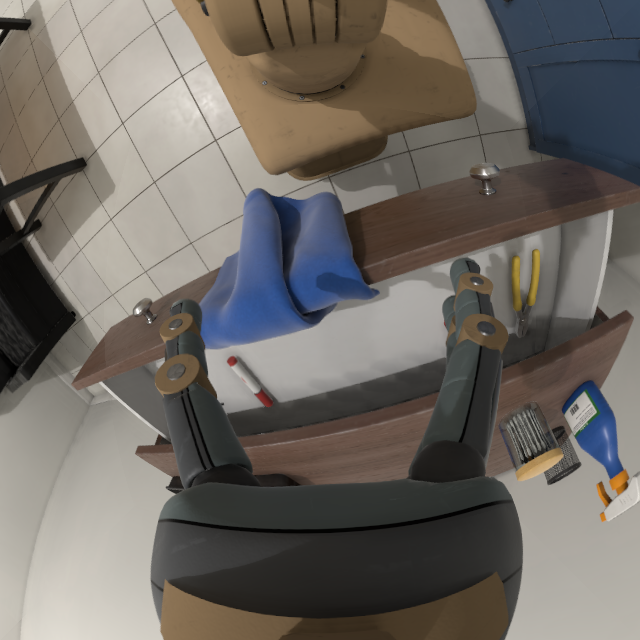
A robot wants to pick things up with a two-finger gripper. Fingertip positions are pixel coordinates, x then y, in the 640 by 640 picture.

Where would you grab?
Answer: [[244, 385], [266, 381]]

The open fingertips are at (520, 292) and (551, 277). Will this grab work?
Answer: No

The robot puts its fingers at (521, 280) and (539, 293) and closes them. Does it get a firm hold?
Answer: No

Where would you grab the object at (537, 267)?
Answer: [[502, 297], [540, 286]]

